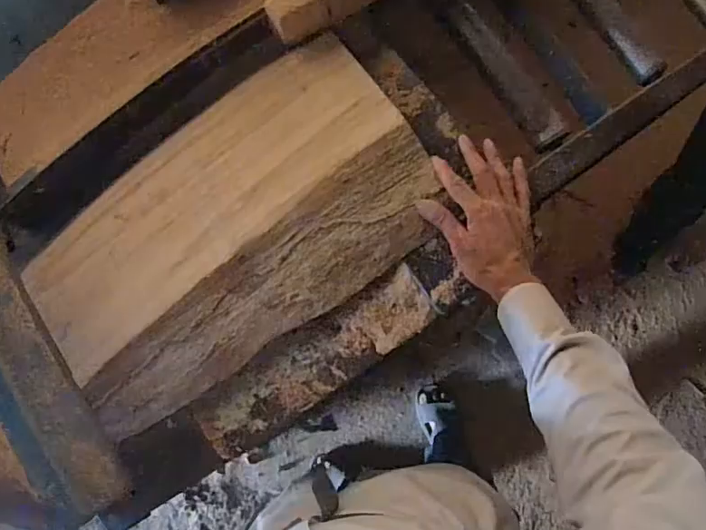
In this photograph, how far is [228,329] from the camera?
24.01 inches

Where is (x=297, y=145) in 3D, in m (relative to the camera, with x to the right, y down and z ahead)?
(-0.061, -0.137, 0.624)

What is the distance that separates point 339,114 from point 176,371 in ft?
1.155

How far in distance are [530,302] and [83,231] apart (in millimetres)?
523

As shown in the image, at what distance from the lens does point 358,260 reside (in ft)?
2.020

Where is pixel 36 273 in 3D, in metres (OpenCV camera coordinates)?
(-0.401, 0.003, 0.625)

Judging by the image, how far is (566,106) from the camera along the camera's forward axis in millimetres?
663

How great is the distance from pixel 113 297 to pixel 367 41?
457mm

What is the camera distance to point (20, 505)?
0.392 metres

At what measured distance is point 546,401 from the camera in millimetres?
478

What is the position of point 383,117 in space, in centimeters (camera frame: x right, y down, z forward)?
(3.7, -16.9, 62.6)

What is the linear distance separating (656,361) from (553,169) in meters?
1.170

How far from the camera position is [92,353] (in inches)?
23.64

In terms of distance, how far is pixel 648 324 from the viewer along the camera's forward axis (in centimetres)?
149.3

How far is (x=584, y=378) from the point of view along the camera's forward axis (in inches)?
18.61

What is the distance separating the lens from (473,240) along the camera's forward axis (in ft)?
1.910
